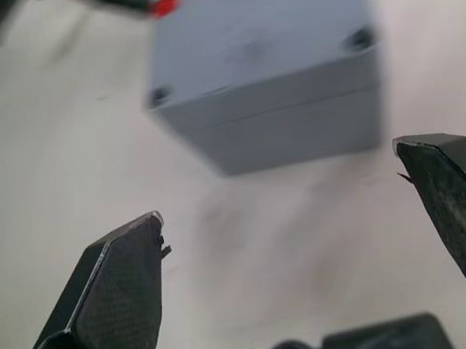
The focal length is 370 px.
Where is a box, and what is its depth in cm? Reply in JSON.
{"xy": [259, 59], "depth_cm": 10.5}
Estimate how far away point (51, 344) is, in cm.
6.1
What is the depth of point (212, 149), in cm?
13.6
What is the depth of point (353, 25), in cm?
10.0
